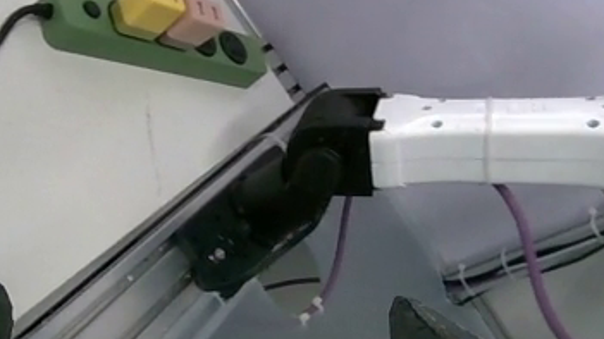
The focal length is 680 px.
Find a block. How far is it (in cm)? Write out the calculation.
Location: (202, 21)
Opposite edges: (185, 47), (212, 1)
Apparent size = sqrt((212 - 185)^2 + (47 - 1)^2) = 53 px
Real size ≈ 4.6 cm
Depth = focal length * real size / apparent size = 680 * 4.6 / 53 = 59.0 cm
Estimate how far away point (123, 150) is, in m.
0.537
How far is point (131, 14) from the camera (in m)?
0.527
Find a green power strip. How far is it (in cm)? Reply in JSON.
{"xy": [76, 21], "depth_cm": 51.4}
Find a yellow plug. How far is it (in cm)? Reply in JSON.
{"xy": [152, 4], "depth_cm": 51.7}
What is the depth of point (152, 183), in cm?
54.5
